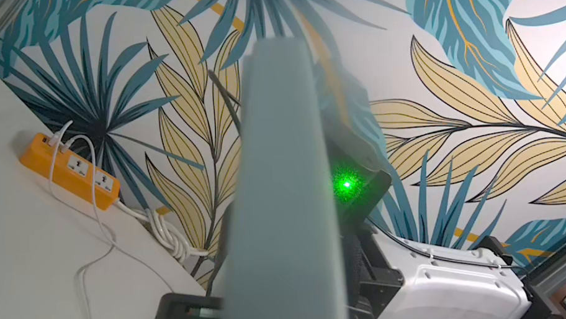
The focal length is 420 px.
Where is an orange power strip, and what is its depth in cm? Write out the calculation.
Pixel: (72, 168)
Edge pixels: (29, 147), (116, 200)
Apparent size = sqrt((116 - 29)^2 + (200 - 147)^2) = 102 px
Actual size: about 15.8 cm
Distance = focal length * actual size / apparent size = 420 * 15.8 / 102 = 65.1 cm
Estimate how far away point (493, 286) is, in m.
0.383
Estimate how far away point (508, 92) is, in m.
0.718
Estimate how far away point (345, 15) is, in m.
0.713
